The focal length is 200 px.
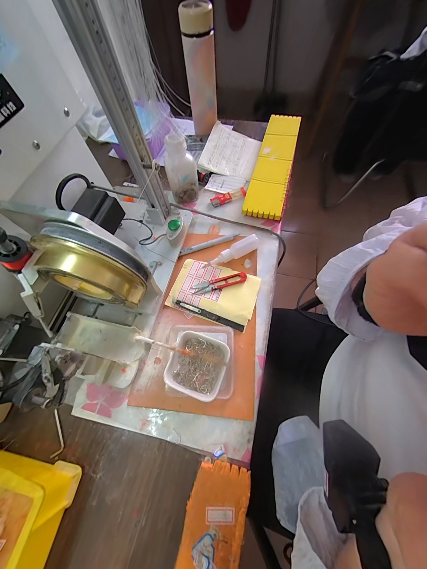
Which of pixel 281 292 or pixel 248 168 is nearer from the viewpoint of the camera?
pixel 248 168

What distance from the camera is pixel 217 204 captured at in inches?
18.18

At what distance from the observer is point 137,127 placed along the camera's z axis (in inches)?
11.44

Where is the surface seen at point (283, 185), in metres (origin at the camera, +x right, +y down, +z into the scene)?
(0.155, -0.219, 0.443)

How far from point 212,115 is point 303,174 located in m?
1.469

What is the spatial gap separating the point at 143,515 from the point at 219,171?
2.067ft

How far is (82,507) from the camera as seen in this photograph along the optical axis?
26.9 cm

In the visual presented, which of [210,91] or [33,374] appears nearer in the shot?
[33,374]

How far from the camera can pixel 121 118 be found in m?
0.260

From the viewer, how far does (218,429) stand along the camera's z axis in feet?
0.954

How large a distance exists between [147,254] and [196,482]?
1.179 ft

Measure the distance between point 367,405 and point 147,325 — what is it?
0.315m

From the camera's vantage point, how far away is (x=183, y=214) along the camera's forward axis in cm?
43.7

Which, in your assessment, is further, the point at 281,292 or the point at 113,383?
the point at 281,292

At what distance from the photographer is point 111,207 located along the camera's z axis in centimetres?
34.1

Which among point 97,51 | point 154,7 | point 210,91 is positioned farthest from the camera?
point 154,7

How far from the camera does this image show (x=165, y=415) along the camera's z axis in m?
0.304

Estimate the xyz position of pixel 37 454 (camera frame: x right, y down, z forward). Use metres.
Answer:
(-0.249, 0.240, 0.296)

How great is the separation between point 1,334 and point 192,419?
0.273 m

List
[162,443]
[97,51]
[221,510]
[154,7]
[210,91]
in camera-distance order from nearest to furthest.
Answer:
[97,51] < [221,510] < [162,443] < [210,91] < [154,7]

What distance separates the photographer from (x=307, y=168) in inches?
63.16

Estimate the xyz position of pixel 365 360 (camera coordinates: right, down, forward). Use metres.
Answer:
(0.190, 0.094, 0.250)

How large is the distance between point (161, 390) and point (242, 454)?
143 mm
